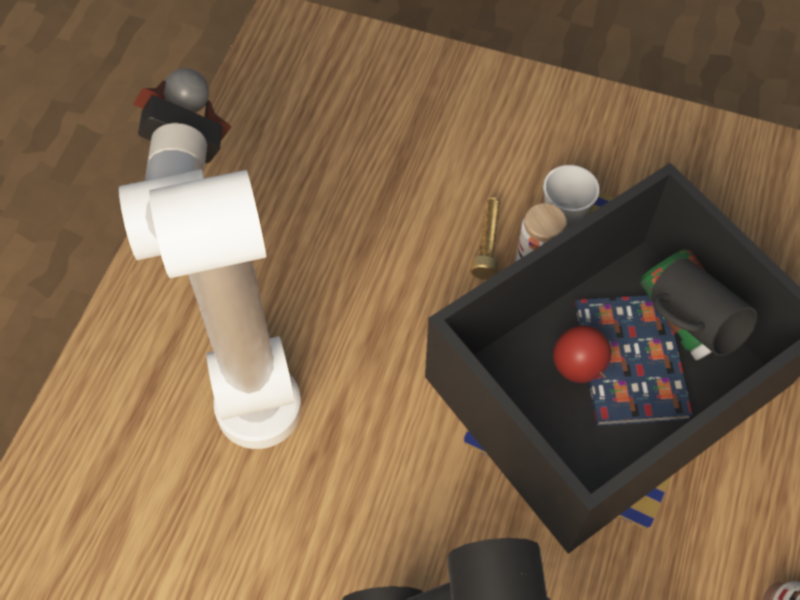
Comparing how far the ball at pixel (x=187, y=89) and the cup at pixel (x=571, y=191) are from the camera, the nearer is the ball.
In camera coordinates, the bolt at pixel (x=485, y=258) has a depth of 1.52 m.
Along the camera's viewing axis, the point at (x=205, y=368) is 1.47 m out.
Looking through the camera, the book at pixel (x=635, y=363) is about 1.46 m away.
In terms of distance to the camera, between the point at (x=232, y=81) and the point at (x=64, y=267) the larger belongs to the point at (x=64, y=267).
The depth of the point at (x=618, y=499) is 1.27 m.
